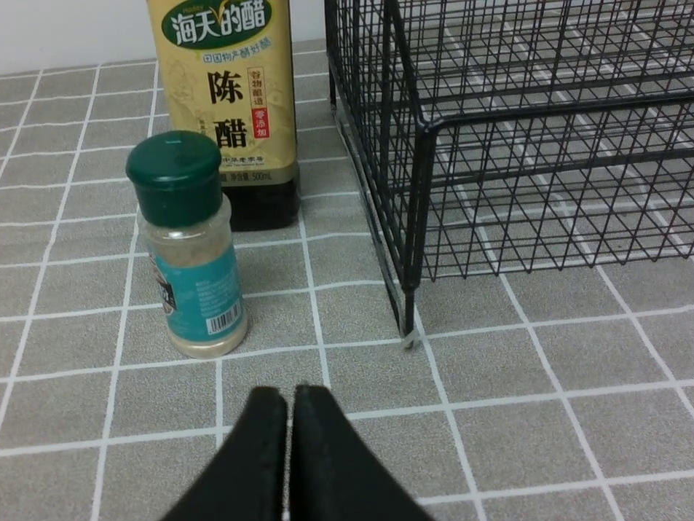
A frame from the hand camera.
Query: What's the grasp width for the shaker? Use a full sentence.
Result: For the shaker, the width is 33 millimeters.
